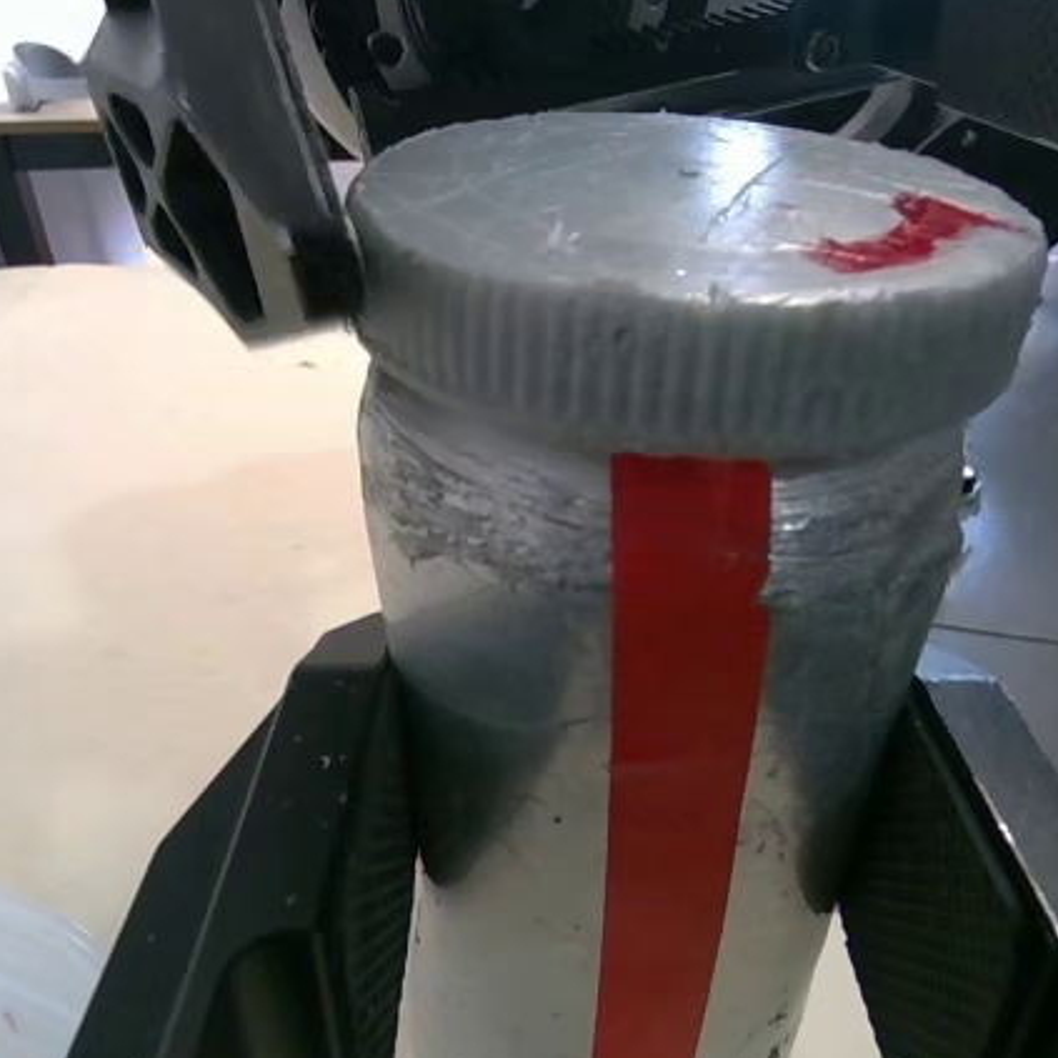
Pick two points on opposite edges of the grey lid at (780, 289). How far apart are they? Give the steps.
Actual size ≈ 4.2 cm
Endpoints: (365, 268), (1035, 302)
Size in the image = √((1035 − 365)² + (302 − 268)²) = 671 px
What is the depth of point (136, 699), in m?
0.275
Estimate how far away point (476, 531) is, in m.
0.063
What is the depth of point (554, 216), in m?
0.064
